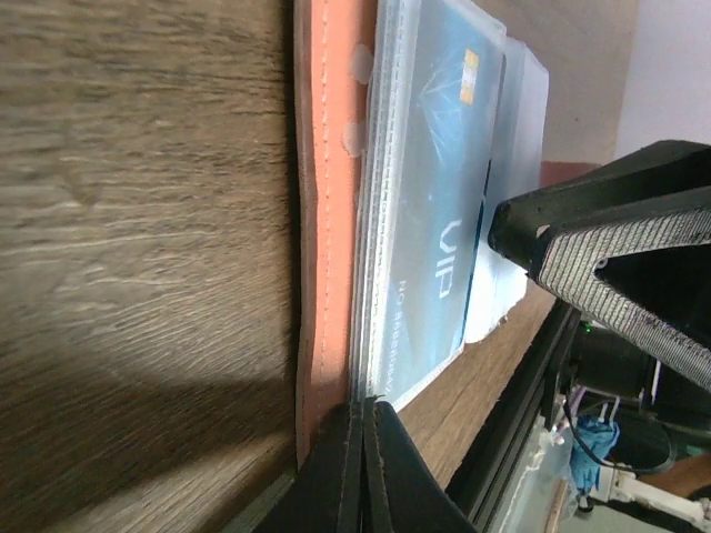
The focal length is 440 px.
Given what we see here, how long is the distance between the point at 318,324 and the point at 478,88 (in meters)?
0.070

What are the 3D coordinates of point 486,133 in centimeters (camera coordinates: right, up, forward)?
(3.4, 3.7, 11.6)

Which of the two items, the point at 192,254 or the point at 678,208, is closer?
the point at 192,254

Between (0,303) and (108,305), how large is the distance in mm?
11

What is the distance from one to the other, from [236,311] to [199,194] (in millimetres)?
19

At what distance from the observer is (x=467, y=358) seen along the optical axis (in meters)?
0.179

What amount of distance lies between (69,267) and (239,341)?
29mm

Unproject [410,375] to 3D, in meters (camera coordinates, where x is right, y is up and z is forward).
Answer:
(0.012, -0.025, 0.105)

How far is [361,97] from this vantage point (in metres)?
0.074

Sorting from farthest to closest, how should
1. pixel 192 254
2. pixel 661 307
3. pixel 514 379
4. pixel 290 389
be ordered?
pixel 514 379
pixel 661 307
pixel 290 389
pixel 192 254

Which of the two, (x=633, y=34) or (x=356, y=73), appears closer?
(x=356, y=73)

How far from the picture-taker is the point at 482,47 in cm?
10.3

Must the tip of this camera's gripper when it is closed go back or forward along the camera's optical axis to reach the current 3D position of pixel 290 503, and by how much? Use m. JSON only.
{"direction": "back", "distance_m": 0.038}

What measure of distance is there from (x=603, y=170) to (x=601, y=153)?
1.264 ft

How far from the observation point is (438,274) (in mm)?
107

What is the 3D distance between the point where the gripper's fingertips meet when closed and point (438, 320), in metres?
0.035

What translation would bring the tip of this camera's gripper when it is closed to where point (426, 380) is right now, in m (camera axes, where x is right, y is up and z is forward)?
(0.017, 0.006, 0.019)

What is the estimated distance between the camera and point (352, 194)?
0.256 ft

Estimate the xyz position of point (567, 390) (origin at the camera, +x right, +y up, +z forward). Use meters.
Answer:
(0.189, -0.110, 0.395)

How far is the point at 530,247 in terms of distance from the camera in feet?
0.442

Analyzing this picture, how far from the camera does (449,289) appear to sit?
0.115 meters

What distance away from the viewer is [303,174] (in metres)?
0.073

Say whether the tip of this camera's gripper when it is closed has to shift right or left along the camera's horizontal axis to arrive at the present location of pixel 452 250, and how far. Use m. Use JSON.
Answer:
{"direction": "right", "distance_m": 0.023}

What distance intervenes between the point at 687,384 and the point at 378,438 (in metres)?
0.399

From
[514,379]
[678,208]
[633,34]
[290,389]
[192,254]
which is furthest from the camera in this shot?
[633,34]

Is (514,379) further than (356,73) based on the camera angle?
Yes

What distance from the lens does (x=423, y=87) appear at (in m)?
0.083
